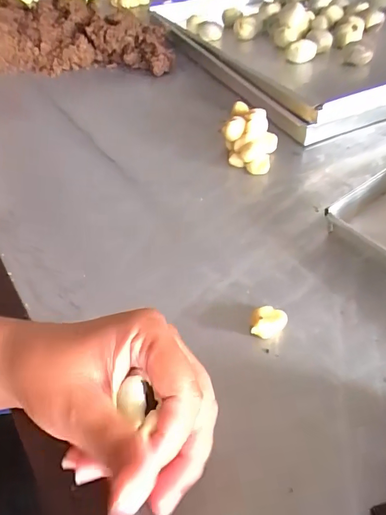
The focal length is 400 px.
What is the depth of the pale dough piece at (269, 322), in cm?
30.2
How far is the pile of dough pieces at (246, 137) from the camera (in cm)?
45.4
